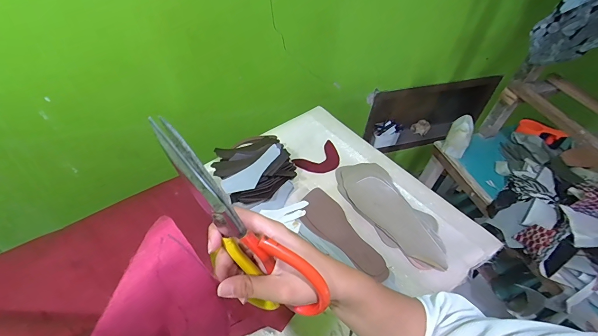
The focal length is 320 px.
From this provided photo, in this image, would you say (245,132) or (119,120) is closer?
(119,120)

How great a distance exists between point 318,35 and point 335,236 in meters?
0.697

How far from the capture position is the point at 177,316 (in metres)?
0.245

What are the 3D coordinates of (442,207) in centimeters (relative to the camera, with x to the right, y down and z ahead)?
(34.6, 9.5, 76.7)

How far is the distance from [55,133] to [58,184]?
10.43 inches

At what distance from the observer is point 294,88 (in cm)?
118.4

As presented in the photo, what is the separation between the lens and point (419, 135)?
65.26 inches

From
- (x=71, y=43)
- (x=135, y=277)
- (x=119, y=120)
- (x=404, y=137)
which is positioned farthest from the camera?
(x=404, y=137)

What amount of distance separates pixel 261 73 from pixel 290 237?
92.9cm

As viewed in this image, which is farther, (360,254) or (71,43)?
(71,43)

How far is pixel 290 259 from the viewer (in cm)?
25.0

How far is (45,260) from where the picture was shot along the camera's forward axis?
655 mm

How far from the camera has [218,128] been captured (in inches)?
47.18

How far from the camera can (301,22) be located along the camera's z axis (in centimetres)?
104.7

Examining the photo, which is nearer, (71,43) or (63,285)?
(63,285)

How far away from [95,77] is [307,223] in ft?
2.497

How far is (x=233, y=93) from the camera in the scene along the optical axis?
3.746ft

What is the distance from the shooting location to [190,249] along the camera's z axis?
25.5 centimetres

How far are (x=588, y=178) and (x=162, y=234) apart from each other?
123.1 cm

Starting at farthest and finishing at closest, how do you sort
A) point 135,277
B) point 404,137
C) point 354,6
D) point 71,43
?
point 404,137
point 354,6
point 71,43
point 135,277

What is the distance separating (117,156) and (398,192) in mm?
982

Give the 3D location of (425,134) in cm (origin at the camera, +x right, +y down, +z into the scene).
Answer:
(65.9, -17.6, 165.2)

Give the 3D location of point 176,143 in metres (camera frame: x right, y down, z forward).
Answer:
(-0.082, -0.016, 0.214)
